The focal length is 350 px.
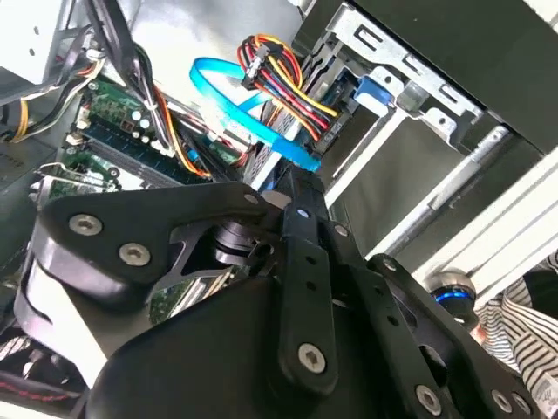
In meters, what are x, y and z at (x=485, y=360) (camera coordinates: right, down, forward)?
(0.055, 0.041, 0.091)

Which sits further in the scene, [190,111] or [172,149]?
[172,149]

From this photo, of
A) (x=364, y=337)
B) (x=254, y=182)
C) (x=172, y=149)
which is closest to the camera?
(x=364, y=337)

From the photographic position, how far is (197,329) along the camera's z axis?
0.216 ft

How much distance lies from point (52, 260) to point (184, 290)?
29.1cm

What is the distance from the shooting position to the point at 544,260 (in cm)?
68.1

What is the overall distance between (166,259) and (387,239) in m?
0.152

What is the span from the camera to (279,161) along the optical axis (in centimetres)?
19.7

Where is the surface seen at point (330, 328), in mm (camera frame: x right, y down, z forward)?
(11, 25, 72)

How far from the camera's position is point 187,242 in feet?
0.311

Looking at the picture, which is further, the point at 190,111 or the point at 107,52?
the point at 190,111

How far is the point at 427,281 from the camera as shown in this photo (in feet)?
1.449

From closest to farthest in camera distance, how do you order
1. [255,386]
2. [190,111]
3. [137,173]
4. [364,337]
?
[255,386] → [364,337] → [190,111] → [137,173]

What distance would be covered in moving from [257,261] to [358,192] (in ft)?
0.725

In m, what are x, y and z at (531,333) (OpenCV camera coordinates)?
(0.500, 0.246, 0.672)

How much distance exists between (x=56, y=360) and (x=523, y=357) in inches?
31.13

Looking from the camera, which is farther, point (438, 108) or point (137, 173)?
point (137, 173)

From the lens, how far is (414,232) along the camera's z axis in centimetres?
19.0

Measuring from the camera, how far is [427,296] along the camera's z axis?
0.360ft

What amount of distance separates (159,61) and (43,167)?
14.7 cm

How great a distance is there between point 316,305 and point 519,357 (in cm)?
81.5

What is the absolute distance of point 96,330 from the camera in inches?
2.46

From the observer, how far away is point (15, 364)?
0.310 meters
